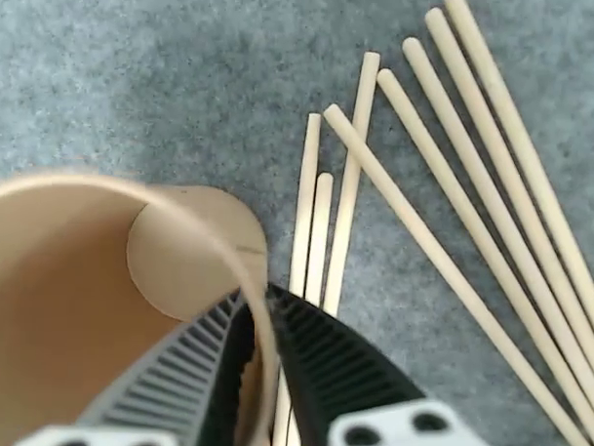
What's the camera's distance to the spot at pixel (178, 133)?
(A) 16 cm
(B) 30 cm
A
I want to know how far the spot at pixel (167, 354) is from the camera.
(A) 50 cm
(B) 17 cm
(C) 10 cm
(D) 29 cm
C
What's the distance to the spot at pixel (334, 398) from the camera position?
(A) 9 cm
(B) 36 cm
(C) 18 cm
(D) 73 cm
A
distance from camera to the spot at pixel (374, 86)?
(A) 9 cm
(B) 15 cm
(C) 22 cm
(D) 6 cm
B
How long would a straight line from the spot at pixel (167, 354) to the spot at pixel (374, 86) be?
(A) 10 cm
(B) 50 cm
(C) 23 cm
A
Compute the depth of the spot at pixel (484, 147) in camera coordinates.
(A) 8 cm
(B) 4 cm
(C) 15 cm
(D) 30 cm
C
